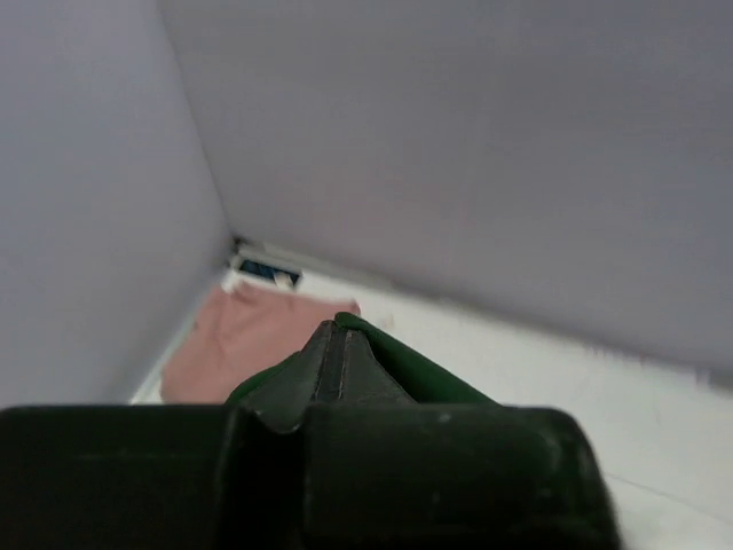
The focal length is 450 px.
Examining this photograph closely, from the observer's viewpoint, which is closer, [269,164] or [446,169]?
[446,169]

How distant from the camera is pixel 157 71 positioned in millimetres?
528

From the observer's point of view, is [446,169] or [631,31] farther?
[446,169]

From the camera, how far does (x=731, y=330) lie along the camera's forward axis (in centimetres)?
55.9

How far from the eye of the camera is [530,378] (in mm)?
606

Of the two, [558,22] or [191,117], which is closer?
[558,22]

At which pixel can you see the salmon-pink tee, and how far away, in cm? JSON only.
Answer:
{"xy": [247, 342], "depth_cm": 59.3}

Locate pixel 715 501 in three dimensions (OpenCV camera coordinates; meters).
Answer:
(0.412, 0.255, 0.514)

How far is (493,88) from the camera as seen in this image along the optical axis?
43.5cm

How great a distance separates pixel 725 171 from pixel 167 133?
0.615 m

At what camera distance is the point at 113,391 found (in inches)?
23.94

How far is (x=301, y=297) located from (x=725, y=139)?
19.40 inches

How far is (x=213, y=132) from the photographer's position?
2.021ft

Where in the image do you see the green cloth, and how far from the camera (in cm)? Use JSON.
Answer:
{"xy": [401, 370], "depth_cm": 13.4}

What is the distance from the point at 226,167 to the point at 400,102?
0.996ft

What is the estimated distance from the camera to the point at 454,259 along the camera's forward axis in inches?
25.26

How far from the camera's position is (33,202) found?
0.428 m

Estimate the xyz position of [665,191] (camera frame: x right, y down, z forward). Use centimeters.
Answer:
(31.3, -8.9, 45.1)

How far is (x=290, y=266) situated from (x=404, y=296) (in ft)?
0.623
